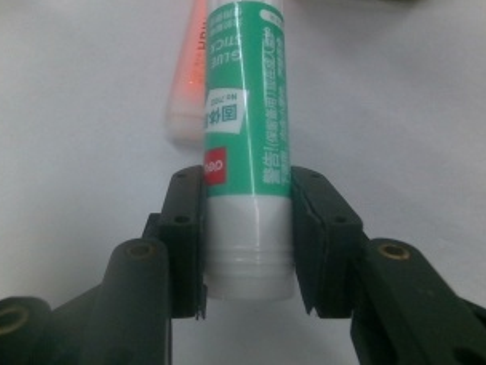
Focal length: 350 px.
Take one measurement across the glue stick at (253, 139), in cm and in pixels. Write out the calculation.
True size ≈ 1.9 cm
Opposite edges: (205, 140), (286, 139)
Size in the image = √((286 − 205)² + (140 − 139)²) = 81 px
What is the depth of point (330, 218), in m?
0.067
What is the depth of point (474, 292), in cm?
12.6
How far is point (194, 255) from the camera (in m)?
0.067
